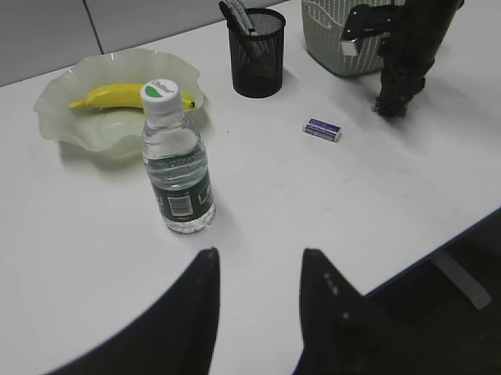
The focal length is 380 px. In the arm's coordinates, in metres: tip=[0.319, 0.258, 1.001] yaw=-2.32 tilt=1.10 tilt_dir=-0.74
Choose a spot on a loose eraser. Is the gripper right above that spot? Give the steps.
Loose eraser: at (322, 128)
Where the gripper would land: below the image
Error right in the image ≈ 0.086 m
Error up in the image ≈ 0.329 m
Image right, in the arm's axes = (cos(yaw), sin(yaw)) = (cos(-2.32), sin(-2.32)) = (-0.681, -0.732)
Image up, in the arm's axes = (-sin(yaw), cos(yaw)) = (0.732, -0.681)
Move = error right × image right + error up × image up = 0.086 × (-0.681, -0.732) + 0.329 × (0.732, -0.681) = (0.182, -0.287) m
Goal = tip + move = (0.319, 0.258) + (0.182, -0.287) = (0.501, -0.029) m
Length of the move = √(0.182² + (-0.287)²) = 0.340 m
Lined up (within 0.02 m)? 0.340 ≥ 0.02, so no
